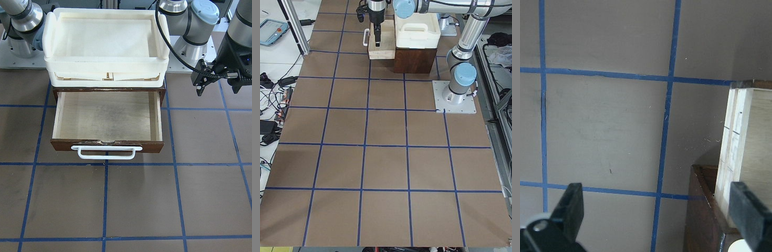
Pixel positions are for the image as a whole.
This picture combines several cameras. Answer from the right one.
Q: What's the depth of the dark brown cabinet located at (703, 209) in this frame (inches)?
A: The camera is 15.3in from the dark brown cabinet located at (703, 209).
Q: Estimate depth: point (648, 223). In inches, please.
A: I'd estimate 20.7in.
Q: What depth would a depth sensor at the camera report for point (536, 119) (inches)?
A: The camera is 18.8in from point (536, 119).
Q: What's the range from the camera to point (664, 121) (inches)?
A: 18.7in.
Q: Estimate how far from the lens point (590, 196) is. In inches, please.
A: Roughly 20.2in.
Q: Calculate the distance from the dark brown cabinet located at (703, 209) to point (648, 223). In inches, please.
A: 7.1in or so.
